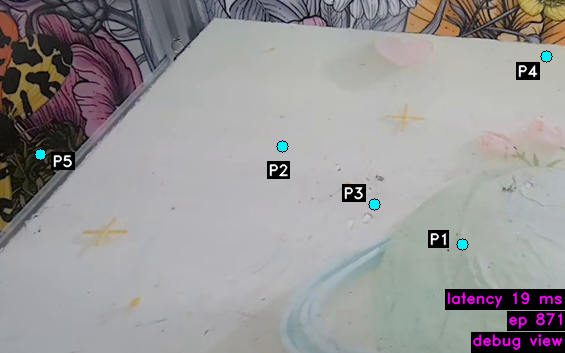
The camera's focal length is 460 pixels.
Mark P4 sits 360 millimetres from the camera.
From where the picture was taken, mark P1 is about 244 millimetres away.
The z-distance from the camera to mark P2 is 330 millimetres.
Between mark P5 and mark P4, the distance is 409 millimetres.
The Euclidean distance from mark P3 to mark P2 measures 82 millimetres.
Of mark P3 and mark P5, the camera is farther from mark P5.
